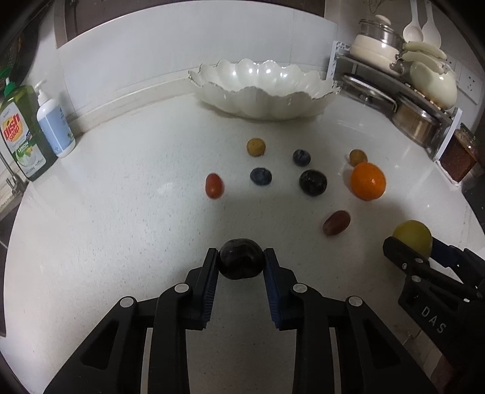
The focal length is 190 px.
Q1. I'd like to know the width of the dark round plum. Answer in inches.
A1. 1.1 in

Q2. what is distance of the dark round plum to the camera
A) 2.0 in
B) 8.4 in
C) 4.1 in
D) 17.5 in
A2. C) 4.1 in

